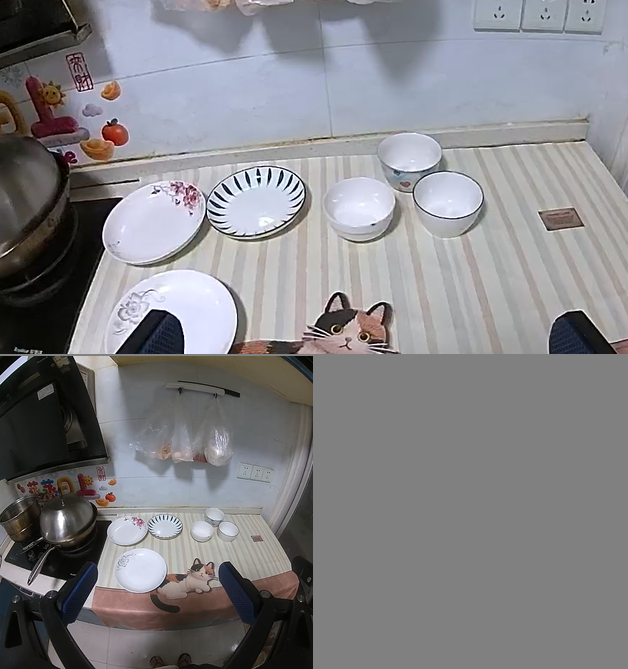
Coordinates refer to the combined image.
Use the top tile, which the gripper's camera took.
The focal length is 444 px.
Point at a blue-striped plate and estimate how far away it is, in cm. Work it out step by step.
Position in the image: (258, 202)
Edges: (209, 219), (306, 185)
Size in pixels = sqrt((306 - 209)^2 + (219 - 185)^2) = 103 px
Real size: about 17.7 cm
Depth = focal length * real size / size in pixels = 444 * 17.7 / 103 = 76.3 cm
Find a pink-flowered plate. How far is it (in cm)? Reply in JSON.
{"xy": [155, 232], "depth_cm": 69.9}
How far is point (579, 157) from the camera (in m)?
0.818
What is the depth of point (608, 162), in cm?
82.5
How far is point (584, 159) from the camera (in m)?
0.813
